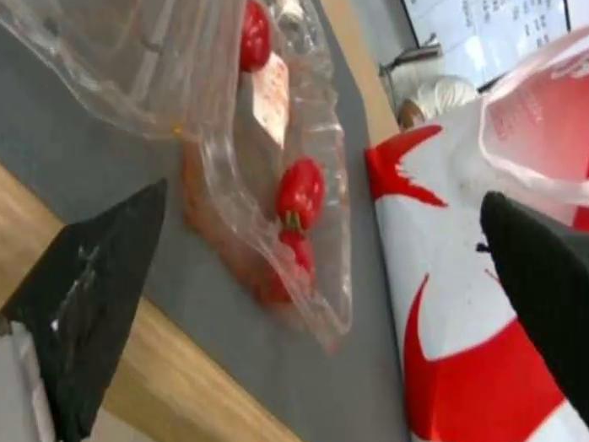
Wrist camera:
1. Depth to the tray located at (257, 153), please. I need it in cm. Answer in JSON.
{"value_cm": 20.0}
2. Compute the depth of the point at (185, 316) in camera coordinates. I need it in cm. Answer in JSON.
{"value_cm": 14.1}
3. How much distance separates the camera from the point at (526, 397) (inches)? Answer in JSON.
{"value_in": 10.7}
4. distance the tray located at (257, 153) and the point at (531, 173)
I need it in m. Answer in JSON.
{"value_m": 0.189}
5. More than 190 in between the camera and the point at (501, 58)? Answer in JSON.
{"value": false}
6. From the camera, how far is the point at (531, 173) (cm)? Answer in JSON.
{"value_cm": 27.1}
